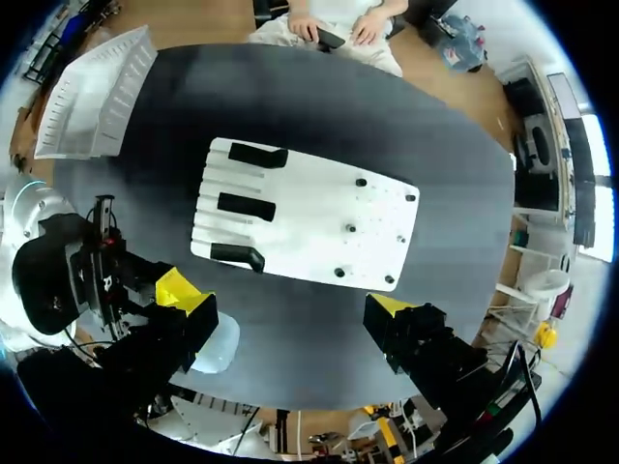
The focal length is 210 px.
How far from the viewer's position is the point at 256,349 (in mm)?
277

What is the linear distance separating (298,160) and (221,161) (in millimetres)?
96

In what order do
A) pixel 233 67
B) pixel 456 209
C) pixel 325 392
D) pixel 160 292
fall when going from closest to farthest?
pixel 160 292
pixel 233 67
pixel 456 209
pixel 325 392

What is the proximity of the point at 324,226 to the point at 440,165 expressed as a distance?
22.6 cm

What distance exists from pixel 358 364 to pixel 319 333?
0.12 meters

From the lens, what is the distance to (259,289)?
0.27 meters

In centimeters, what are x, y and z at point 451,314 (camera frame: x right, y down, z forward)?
(31.7, 18.6, 30.6)

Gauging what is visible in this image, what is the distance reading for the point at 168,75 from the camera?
0.718 feet

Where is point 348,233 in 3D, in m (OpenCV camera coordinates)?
(0.065, 0.010, 0.260)

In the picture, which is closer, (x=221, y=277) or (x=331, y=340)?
(x=221, y=277)

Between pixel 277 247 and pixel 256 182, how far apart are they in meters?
0.09

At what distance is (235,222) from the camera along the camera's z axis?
0.25 metres

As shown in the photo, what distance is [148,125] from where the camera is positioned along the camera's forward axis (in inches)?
8.94

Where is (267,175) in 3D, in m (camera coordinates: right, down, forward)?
(-0.038, -0.061, 0.244)

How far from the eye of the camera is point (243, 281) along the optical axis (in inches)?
10.35

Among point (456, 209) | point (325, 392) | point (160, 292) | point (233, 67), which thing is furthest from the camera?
point (325, 392)

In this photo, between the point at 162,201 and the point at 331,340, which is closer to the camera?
the point at 162,201

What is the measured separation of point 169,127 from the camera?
23.2 centimetres

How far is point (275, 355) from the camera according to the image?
0.922 feet

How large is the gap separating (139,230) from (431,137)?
48.5 centimetres

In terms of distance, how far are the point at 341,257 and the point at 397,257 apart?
0.09 m

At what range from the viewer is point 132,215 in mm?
239

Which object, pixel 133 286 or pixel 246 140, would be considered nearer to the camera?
pixel 133 286
